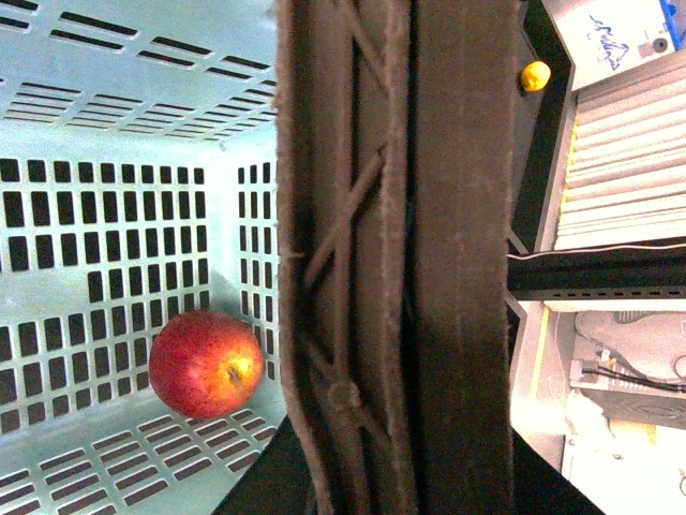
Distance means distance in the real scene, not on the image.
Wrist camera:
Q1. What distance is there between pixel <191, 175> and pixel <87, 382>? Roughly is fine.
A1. 0.16m.

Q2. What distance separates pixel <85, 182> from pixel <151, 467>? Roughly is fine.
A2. 0.18m.

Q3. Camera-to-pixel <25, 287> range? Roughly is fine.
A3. 0.26m.

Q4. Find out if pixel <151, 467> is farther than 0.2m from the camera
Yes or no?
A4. Yes.

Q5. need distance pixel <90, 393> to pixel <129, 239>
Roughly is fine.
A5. 0.11m.

